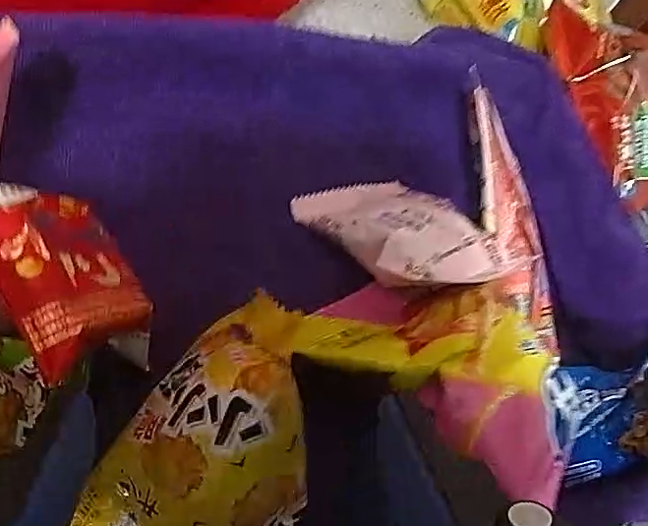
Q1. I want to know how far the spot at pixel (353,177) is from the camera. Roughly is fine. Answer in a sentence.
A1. The scene depth at the spot at pixel (353,177) is 0.24 m.

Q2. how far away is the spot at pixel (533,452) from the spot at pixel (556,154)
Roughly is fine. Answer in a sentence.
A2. The spot at pixel (556,154) and the spot at pixel (533,452) are 0.17 m apart.

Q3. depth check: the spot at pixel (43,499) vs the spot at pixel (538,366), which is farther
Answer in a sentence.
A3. When the spot at pixel (43,499) and the spot at pixel (538,366) are compared by camera distance, the farther is the spot at pixel (538,366).

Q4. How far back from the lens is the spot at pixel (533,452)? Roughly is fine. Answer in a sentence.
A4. The spot at pixel (533,452) lies at roughly 0.15 m from the camera.

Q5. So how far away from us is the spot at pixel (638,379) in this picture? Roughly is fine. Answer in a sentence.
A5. The range from the camera to the spot at pixel (638,379) is 0.23 m.

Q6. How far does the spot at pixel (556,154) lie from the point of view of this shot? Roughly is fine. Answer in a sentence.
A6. From where the picture was taken, the spot at pixel (556,154) is about 0.27 m away.

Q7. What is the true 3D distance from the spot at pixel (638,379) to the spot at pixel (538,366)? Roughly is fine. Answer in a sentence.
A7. The Euclidean distance from the spot at pixel (638,379) to the spot at pixel (538,366) measures 0.10 m.

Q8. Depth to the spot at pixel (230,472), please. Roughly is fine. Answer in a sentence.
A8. Relative to the camera, the spot at pixel (230,472) sits at a depth of 0.12 m.

